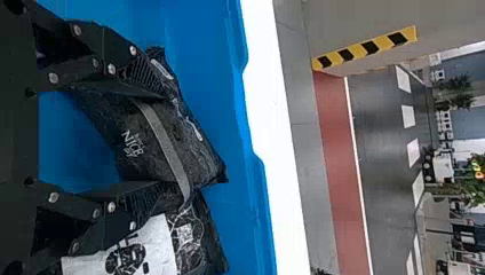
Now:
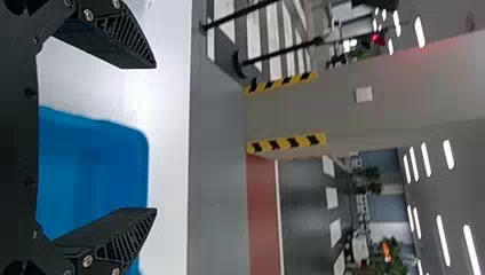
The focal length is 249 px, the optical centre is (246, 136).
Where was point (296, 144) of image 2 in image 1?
[375, 49]
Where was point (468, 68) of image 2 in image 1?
out of view
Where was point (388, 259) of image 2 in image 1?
[479, 176]
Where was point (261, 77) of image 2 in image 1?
out of view
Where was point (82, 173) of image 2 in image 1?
[139, 19]
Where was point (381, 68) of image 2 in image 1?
out of view
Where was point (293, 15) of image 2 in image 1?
out of view
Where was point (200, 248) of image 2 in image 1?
hidden
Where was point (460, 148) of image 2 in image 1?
out of view
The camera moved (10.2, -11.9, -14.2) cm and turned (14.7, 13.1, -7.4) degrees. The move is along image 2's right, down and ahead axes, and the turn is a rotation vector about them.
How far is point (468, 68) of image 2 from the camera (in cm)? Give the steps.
In image 1: out of view, so can't triangulate
Depth ≈ 183.4 cm
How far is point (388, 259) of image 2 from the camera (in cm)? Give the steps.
In image 1: (479, 176)
Lens distortion: small
Corrected for the turn = (479, 176) rotated by (-14.7, -13.1, 7.4) degrees = (394, 258)
Parallax in x = 394 − 388 = 6 px, too small to triangulate
Depth ≈ 775.6 cm
